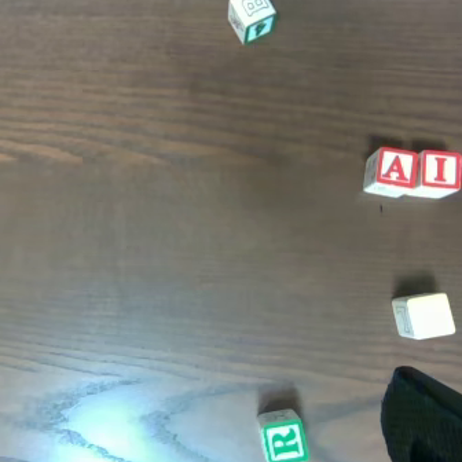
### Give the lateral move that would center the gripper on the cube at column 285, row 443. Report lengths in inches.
3.1 inches to the right, approximately.

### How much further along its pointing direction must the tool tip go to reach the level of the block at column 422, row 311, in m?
About 0.198 meters.

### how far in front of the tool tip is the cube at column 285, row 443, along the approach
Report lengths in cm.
That'd be 14.7 centimeters.

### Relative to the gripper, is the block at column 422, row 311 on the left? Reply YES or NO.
NO

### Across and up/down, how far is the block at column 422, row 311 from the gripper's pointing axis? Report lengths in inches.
It's 7.2 inches to the right and 5.0 inches down.

